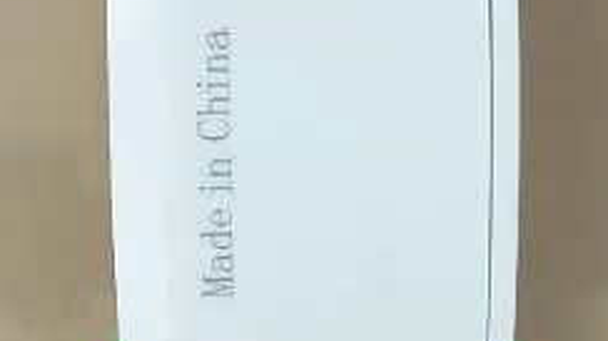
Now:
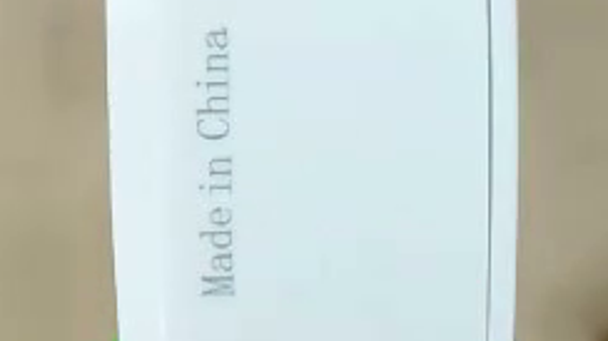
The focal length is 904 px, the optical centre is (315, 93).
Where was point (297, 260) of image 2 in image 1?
moved
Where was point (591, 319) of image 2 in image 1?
out of view
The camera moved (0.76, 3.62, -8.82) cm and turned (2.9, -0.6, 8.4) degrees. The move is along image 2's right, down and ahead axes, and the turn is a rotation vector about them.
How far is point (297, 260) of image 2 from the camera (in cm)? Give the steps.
Same point in image 1: it moved, so can't triangulate
Depth ≈ 10.5 cm
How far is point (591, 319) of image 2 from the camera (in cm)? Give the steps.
Same point in image 1: out of view, so can't triangulate
Depth ≈ 27.6 cm
